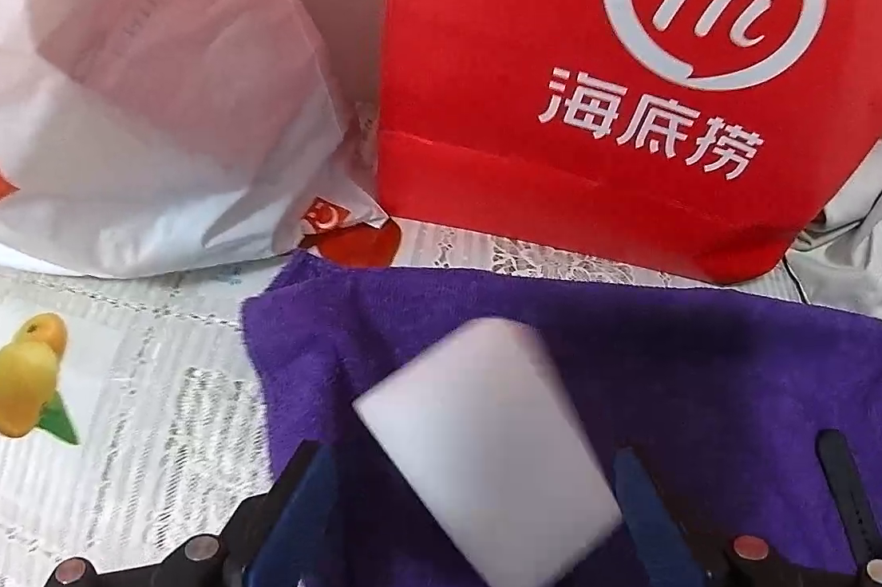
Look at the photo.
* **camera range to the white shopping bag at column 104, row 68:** 9.2 cm
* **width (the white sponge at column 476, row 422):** 5.4 cm
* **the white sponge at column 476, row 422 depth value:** 14.3 cm
